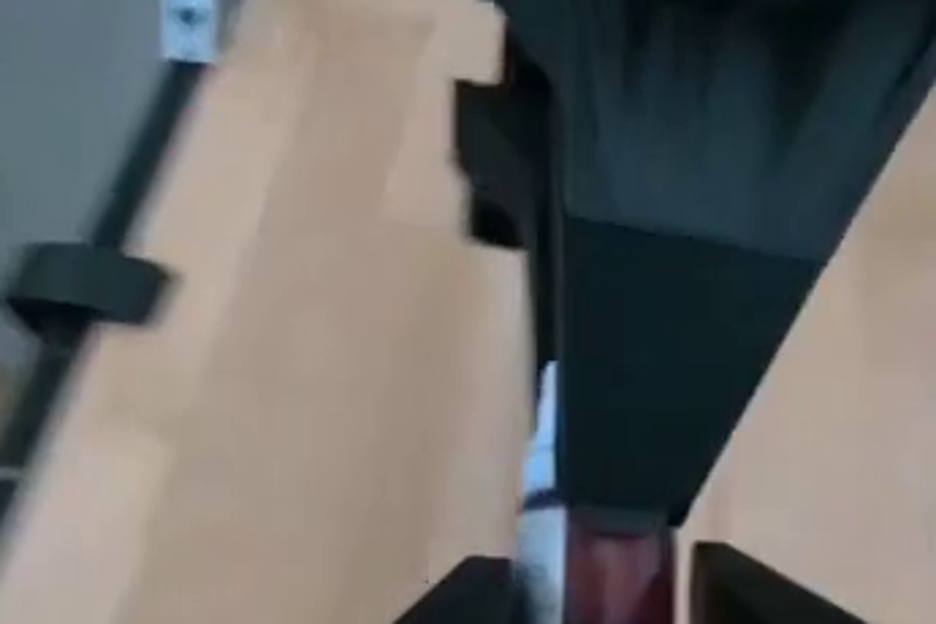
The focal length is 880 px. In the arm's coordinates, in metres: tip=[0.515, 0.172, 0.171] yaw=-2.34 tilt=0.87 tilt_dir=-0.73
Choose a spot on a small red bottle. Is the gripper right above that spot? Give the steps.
Small red bottle: at (598, 568)
Spot straight below the gripper: (603, 572)
Error right in the picture ≈ -0.002 m
Error up in the picture ≈ -0.006 m
Picture right, in the arm's axes = (cos(yaw), sin(yaw)) = (cos(-2.34), sin(-2.34)) = (-0.696, -0.718)
Picture up, in the arm's axes = (-sin(yaw), cos(yaw)) = (0.718, -0.696)
Move = error right · picture right + error up · picture up = -0.002 · (-0.696, -0.718) + (-0.006) · (0.718, -0.696) = (-0.003, 0.006) m
Target = tip + move = (0.515, 0.172) + (-0.003, 0.006) = (0.512, 0.178) m
Length of the move = √((-0.003)² + 0.006²) = 0.007 m
Lined up (within 0.02 m)? 0.007 < 0.02, so yes
